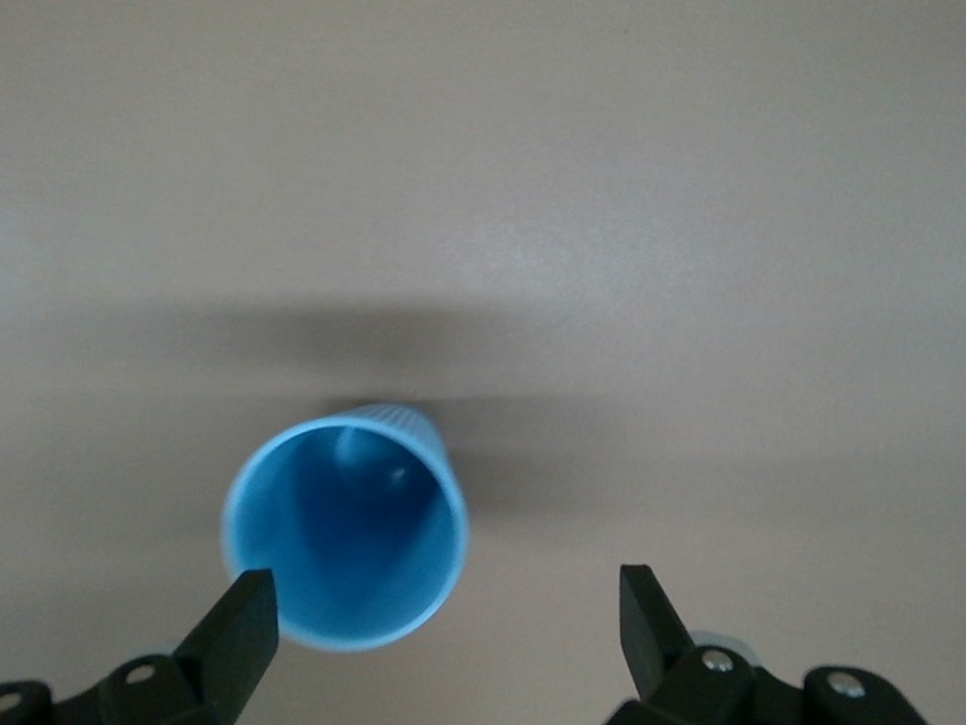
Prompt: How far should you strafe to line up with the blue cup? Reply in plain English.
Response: 57 millimeters to the left to line up with the blue cup.

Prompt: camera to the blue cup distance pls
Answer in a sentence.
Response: Its depth is about 289 millimeters.

